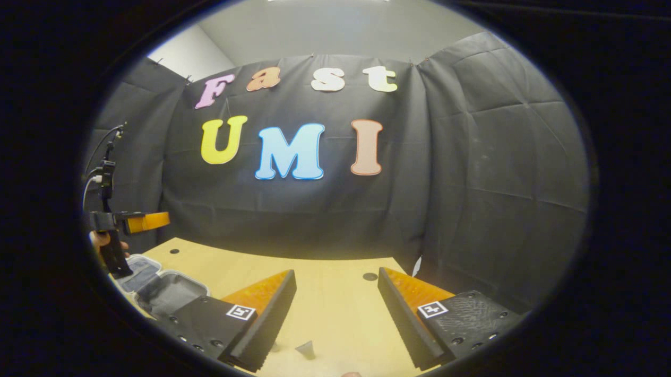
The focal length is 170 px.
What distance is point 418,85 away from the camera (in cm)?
66.9

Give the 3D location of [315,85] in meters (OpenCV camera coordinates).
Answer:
(-0.105, -0.600, 0.712)

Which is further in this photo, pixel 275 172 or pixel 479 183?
pixel 275 172

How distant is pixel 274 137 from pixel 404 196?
64.8 centimetres

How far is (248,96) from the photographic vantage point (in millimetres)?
698

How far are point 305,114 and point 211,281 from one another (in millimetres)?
843

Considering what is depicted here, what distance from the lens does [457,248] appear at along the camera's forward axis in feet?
1.59

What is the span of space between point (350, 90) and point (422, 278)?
1.10 m

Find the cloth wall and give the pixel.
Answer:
[474,184]

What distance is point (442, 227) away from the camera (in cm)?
57.5

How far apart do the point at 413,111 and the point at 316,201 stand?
66.2 centimetres

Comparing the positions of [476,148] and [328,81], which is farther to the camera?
[328,81]

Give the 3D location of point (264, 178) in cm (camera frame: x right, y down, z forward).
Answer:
(-30.7, -4.9, 69.1)

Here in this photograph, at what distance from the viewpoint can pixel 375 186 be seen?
70.6 centimetres

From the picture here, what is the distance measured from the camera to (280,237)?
27.16 inches

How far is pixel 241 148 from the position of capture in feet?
2.26

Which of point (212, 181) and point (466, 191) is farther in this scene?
point (212, 181)

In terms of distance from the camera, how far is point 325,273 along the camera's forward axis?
1.680 feet
